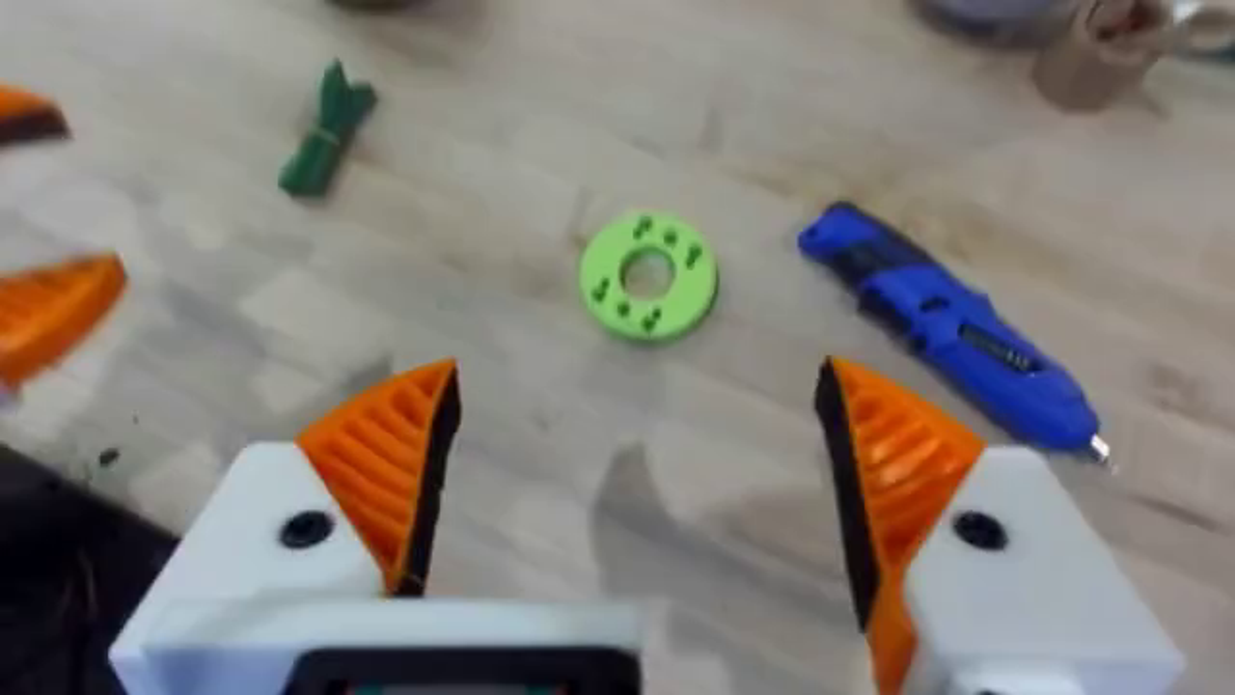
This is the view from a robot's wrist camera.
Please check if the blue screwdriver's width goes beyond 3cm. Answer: yes
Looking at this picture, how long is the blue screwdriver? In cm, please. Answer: about 22.5cm
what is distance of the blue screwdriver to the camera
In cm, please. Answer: about 40.9cm
